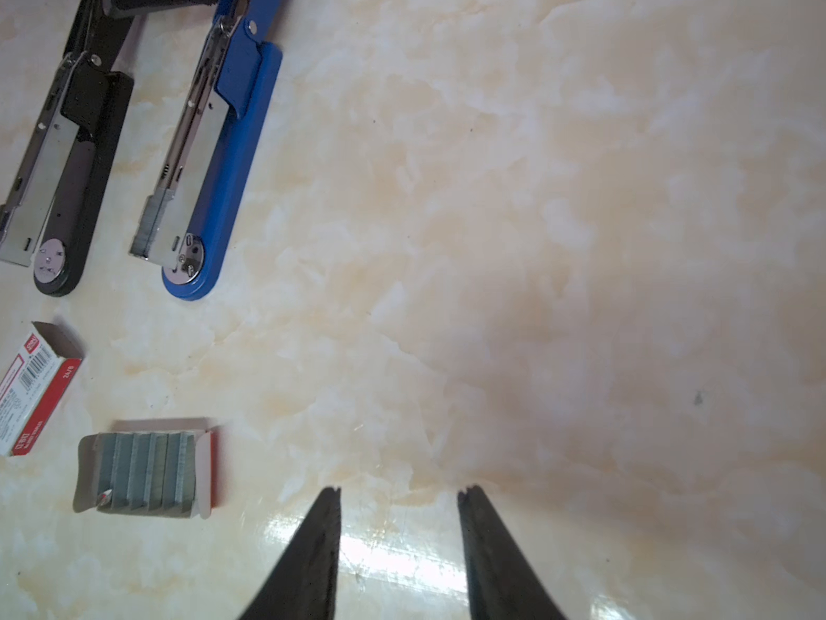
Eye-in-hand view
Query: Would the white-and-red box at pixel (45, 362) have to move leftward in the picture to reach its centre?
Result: No.
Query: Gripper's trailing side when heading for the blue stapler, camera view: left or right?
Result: Right.
